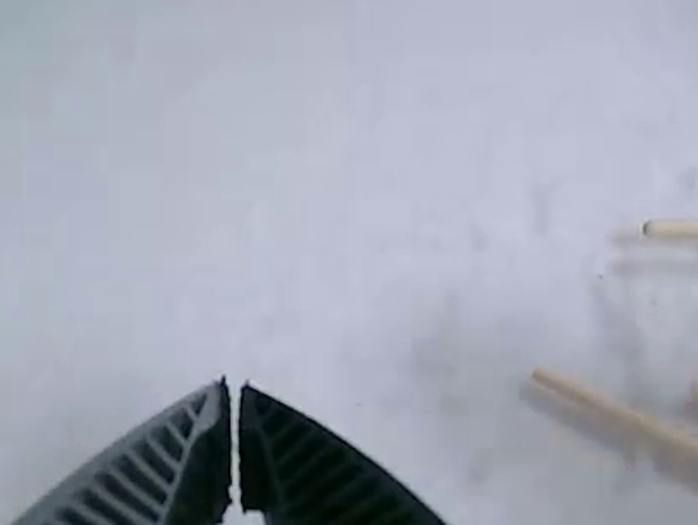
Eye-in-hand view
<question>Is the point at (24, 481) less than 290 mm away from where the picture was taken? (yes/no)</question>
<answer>Yes.</answer>
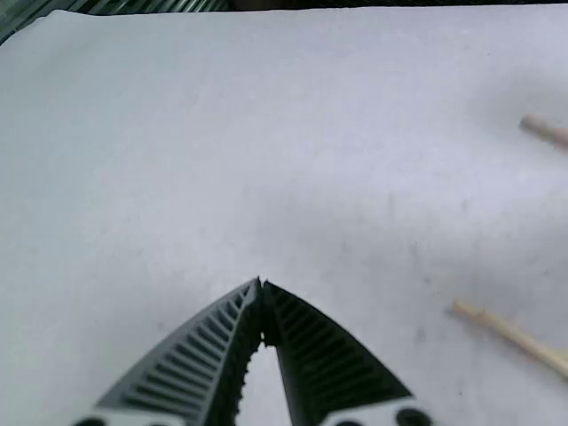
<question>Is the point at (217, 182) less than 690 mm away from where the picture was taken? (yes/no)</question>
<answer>Yes.</answer>
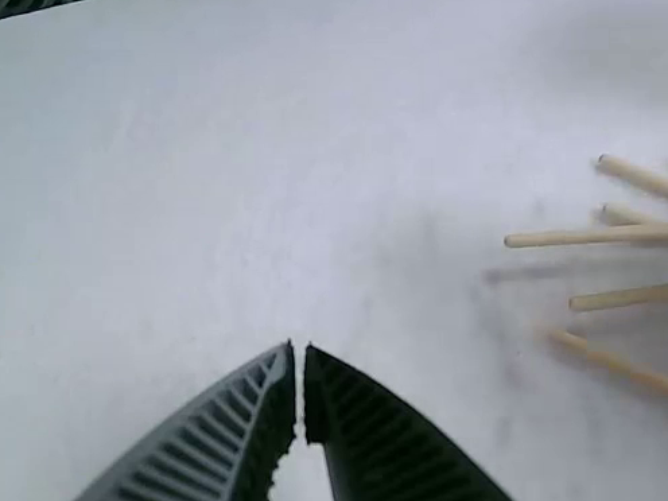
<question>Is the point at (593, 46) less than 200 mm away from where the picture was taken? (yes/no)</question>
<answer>No.</answer>
